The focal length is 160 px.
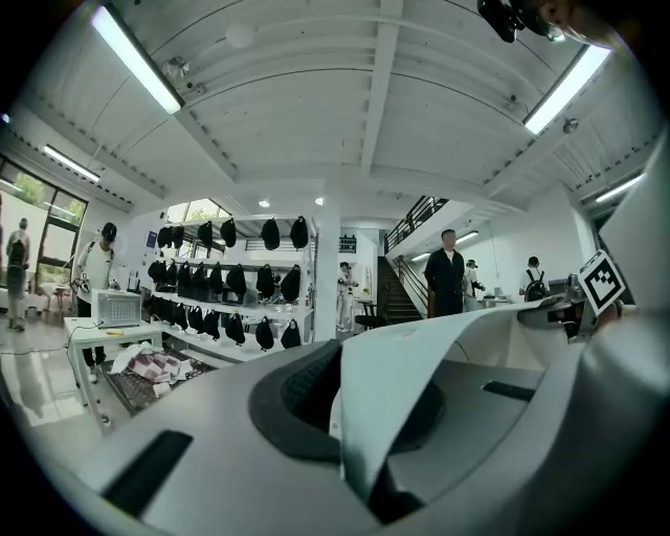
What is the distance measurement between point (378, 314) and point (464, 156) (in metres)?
2.834

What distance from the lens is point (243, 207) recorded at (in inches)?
226.32

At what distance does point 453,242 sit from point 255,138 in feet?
8.888

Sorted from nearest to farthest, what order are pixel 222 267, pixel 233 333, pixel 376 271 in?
pixel 233 333
pixel 222 267
pixel 376 271

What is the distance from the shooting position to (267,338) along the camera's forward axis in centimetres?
109.1

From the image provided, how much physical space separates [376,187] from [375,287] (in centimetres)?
227.2

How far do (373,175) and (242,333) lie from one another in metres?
2.278

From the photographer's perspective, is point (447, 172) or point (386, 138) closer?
point (386, 138)

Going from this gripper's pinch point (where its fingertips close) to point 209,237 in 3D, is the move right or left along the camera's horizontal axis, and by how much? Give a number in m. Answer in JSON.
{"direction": "left", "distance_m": 1.228}

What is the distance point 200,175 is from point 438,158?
3429mm

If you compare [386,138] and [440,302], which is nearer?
[386,138]

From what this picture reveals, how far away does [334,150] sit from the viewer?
1.678 metres

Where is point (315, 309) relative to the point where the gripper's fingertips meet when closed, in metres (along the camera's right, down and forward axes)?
(-0.238, 0.414, 1.527)

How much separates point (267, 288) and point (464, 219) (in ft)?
12.253

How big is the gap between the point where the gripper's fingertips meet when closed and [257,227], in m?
1.775

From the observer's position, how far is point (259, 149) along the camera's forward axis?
158.7 cm

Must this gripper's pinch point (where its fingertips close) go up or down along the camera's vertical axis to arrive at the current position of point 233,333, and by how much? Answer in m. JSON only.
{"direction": "down", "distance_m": 0.492}

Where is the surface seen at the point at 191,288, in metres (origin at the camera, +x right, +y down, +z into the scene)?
(-1.518, 0.239, 1.291)

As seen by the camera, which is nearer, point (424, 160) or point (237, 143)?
point (237, 143)

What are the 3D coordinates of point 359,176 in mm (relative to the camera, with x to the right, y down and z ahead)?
(294, -1179, 1920)

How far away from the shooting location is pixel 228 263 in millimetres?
1231

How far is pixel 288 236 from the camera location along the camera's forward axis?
184.8 centimetres

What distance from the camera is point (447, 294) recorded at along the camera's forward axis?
1722mm

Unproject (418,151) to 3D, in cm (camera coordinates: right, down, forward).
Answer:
(97.5, -138.1, 154.4)

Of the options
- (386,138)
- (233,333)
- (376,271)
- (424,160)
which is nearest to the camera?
(233,333)

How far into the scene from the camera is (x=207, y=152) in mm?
1298

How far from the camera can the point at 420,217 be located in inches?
179.21
